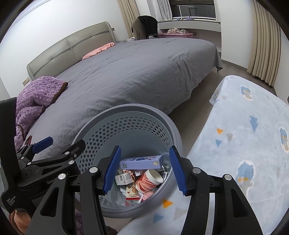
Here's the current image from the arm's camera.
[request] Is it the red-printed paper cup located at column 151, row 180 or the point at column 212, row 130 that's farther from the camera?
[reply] Looks like the red-printed paper cup located at column 151, row 180.
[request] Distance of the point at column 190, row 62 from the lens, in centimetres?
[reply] Somewhere near 54.8 cm.
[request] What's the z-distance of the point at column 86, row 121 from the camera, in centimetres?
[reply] Looks like 32.4 cm.
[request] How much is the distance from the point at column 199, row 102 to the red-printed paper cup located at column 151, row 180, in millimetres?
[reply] My estimate is 840 mm.
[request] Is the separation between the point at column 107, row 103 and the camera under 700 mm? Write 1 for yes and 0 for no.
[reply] 1
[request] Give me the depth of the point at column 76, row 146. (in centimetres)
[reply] Close to 13.9 cm.
